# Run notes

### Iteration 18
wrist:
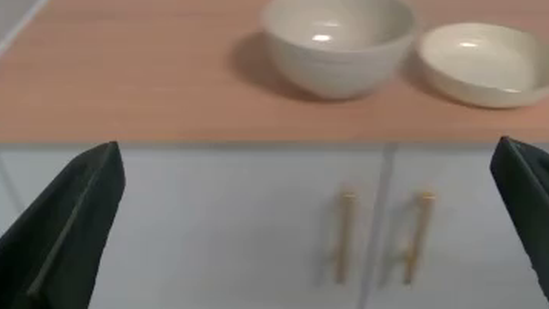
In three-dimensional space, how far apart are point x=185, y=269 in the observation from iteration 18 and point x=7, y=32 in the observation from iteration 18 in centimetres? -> about 29.2 centimetres

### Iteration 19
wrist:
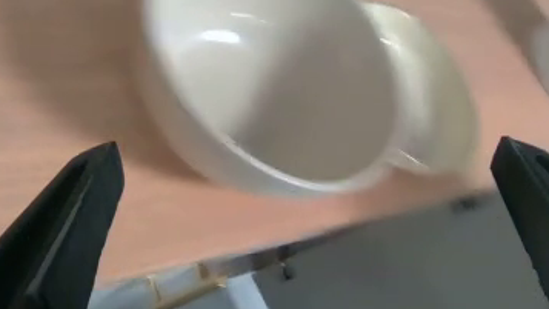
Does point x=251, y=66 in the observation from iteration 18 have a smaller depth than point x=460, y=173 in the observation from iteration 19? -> no
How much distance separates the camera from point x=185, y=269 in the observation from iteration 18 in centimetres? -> about 50.8 centimetres
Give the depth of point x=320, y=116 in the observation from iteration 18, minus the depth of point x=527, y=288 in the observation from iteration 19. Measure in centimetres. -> -24.2 centimetres
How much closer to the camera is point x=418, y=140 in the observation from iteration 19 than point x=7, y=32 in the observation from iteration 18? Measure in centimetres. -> 14.6 centimetres
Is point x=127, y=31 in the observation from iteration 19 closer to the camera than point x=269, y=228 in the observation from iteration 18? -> yes
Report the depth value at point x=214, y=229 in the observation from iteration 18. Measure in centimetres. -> about 46.9 centimetres
